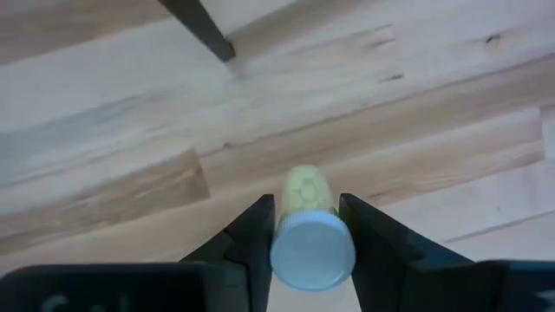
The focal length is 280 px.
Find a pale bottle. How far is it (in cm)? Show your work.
Pixel: (310, 234)
Endpoints: (277, 227), (347, 227)
Span in pixels = 347 − 277 = 70 px
Actual span ≈ 2.1 cm
Depth = focal length × actual span ÷ span in pixels = 280 × 2.1 ÷ 70 = 8.4 cm
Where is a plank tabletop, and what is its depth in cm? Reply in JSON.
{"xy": [105, 147], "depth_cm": 20.9}
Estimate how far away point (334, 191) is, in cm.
22.0
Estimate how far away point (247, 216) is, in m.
0.085
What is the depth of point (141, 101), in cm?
20.5
